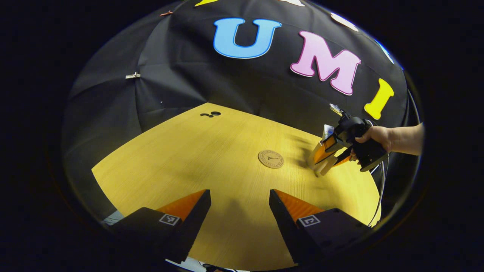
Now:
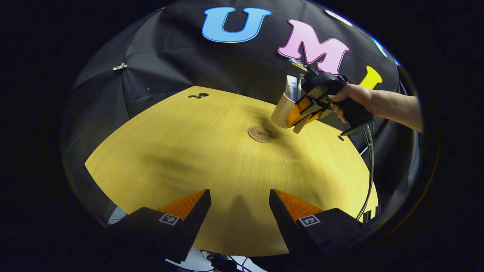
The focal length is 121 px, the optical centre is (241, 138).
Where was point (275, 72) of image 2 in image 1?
[288, 91]
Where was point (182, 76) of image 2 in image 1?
[195, 91]
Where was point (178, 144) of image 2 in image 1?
[187, 166]
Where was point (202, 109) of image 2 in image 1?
[214, 129]
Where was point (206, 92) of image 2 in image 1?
[218, 111]
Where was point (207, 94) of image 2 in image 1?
[219, 113]
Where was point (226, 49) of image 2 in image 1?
[239, 66]
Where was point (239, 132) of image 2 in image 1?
[249, 156]
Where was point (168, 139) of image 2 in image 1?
[176, 160]
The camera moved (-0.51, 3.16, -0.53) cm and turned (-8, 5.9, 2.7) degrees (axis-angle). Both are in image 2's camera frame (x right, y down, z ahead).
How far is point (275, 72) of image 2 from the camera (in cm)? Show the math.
Same point in image 1: (288, 91)
Lens distortion: too large to triangulate
Depth by eye ≈ 51.6 cm
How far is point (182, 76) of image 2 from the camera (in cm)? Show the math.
Same point in image 1: (195, 91)
Lens distortion: too large to triangulate
Depth by eye ≈ 56.3 cm
